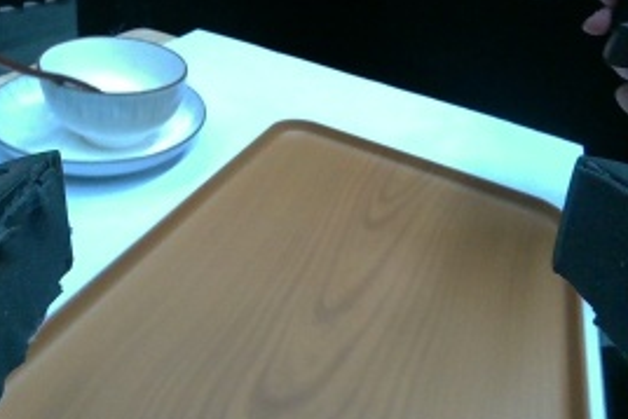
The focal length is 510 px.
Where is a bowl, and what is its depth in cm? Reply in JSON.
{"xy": [134, 69], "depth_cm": 45.3}
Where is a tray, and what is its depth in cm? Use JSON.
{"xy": [338, 300], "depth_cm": 31.5}
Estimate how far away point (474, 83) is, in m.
1.027
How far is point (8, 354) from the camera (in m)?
0.074
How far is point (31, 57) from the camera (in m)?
2.043
